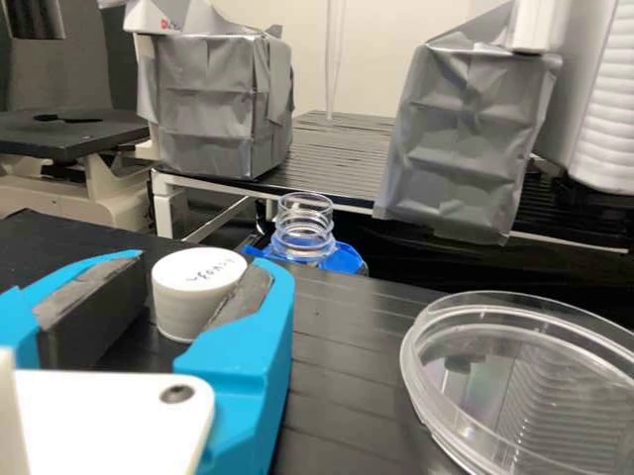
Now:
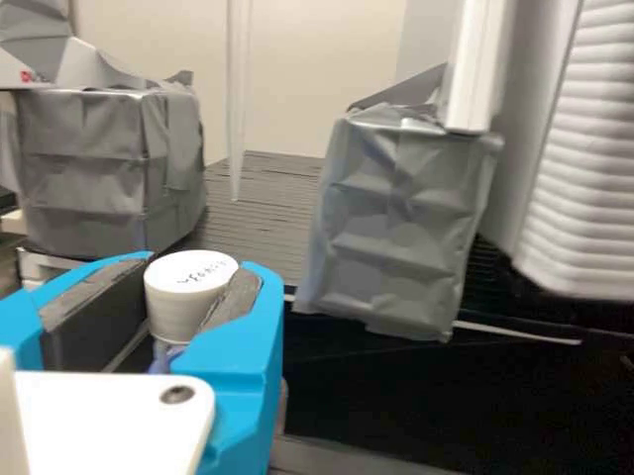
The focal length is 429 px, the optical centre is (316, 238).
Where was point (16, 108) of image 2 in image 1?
[154, 52]
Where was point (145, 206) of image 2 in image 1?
[252, 132]
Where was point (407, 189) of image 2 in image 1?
[476, 105]
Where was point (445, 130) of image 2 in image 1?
[511, 51]
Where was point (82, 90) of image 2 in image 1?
[207, 35]
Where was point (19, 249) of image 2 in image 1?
[152, 170]
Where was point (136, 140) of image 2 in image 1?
[248, 75]
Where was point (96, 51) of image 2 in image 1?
[211, 6]
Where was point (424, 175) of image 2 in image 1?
[491, 92]
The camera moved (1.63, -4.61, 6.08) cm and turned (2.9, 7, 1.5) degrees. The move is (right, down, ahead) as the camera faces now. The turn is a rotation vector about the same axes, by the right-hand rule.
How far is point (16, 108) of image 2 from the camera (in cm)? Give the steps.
Same point in image 1: (154, 52)
Lens distortion: small
Without the rotation = (154, 52) rotated by (-2.9, -7, -1.5) degrees = (90, 73)
Disparity in x = 90 - 16 = 74 px
Pixels from centre = 90 - 316 = -226 px
Depth = (focal length * move right - pixels from centre * move ahead) / disparity = (429 * 1.63 - (-226) * 6.08) / 74 = (699.27 - (-1374.08)) / 74 = 2073.35 / 74 = 28.0 cm
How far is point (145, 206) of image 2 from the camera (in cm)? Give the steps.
Same point in image 1: (252, 132)
Lens distortion: small
Without the rotation = (252, 132) rotated by (-2.9, -7, -1.5) degrees = (196, 155)
Disparity in x = 196 - 145 = 51 px
Pixels from centre = 196 - 316 = -120 px
Depth = (focal length * move right - pixels from centre * move ahead) / disparity = (429 * 1.63 - (-120) * 6.08) / 51 = (699.27 - (-729.6)) / 51 = 1428.87 / 51 = 28.0 cm
